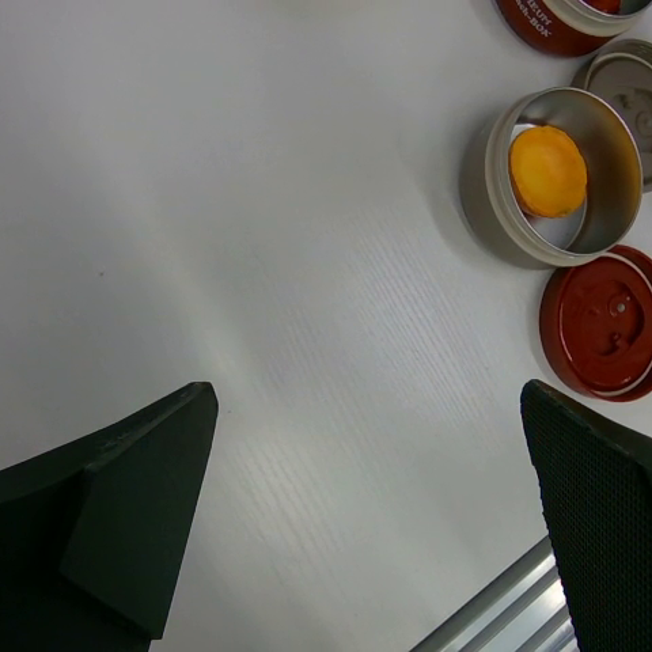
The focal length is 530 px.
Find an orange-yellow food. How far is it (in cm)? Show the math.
Location: (548, 163)
Edge pixels: (548, 127), (548, 216)
Size in the image = 216 − 127 = 89 px
Actual size ≈ 6.2 cm
Distance from the camera = focal length × actual size ÷ size in the image = 530 × 6.2 ÷ 89 = 36.9 cm
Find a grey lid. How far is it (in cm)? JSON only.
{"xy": [632, 74], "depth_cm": 41.6}
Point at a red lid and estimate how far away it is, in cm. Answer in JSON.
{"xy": [607, 311], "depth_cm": 40.0}
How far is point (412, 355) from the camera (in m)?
0.352
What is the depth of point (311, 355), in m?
0.329
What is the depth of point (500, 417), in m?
0.372
